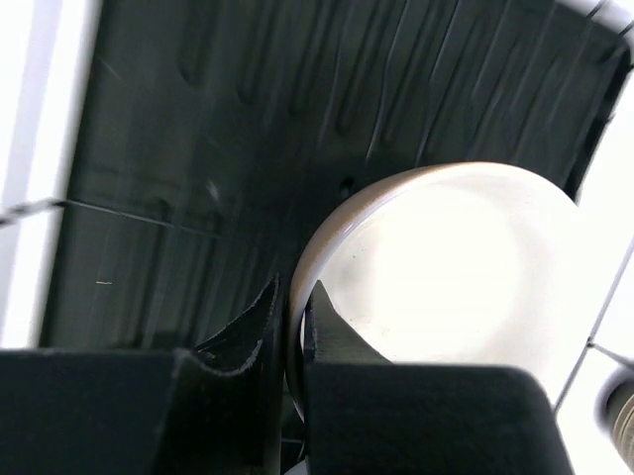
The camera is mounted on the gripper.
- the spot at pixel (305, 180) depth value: 23.5 centimetres
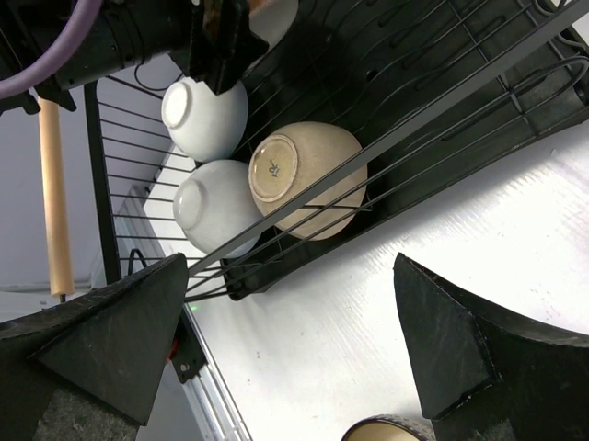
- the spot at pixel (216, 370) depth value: 52.8 centimetres
